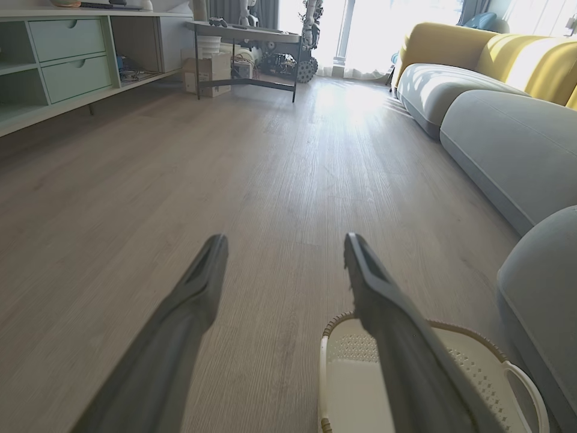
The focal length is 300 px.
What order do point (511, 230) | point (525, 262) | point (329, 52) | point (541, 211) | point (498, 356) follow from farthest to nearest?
point (329, 52) > point (511, 230) > point (541, 211) > point (525, 262) > point (498, 356)

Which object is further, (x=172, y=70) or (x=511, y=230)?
(x=172, y=70)

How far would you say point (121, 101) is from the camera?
1.911 meters

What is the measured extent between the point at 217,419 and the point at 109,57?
1.639 metres

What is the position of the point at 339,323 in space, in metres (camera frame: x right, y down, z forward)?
(0.084, 0.177, 0.486)

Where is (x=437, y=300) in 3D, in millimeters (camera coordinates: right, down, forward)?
(374, 212, 732)

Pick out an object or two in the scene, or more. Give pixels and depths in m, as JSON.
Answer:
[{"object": "basket", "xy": [357, 391], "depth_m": 0.483}]

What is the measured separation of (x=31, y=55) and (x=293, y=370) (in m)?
1.401

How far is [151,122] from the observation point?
1.634m

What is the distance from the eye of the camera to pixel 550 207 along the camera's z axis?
813mm

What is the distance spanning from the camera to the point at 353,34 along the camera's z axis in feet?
11.188

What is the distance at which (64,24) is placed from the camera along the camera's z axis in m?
1.133

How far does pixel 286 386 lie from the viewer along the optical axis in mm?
534

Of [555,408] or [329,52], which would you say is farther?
[329,52]

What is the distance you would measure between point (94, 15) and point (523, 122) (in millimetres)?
1834

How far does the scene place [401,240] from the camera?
0.929m

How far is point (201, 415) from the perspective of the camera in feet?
1.588

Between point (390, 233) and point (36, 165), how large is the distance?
136.9cm
